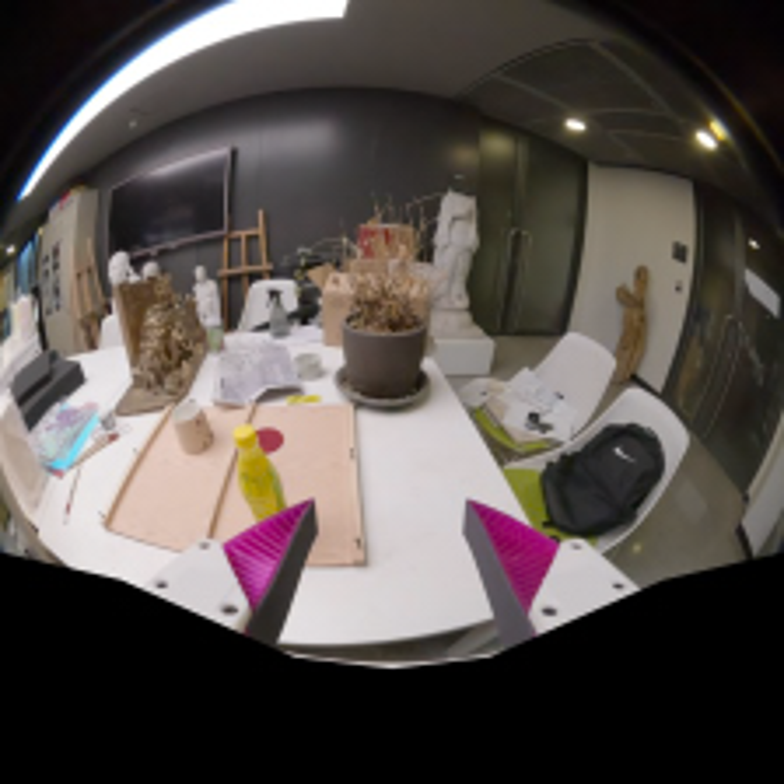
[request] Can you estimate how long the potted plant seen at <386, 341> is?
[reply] It's about 13.2 inches long.
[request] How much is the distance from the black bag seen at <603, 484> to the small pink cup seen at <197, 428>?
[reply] They're about 45.2 inches apart.
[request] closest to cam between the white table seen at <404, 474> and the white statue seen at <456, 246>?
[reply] The nearer one is the white table.
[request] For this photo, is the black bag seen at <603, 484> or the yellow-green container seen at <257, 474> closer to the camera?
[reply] Should be the yellow-green container.
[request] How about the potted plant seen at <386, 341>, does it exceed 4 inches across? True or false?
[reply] true
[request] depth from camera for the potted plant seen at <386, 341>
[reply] Roughly 28.7 inches from the viewpoint.
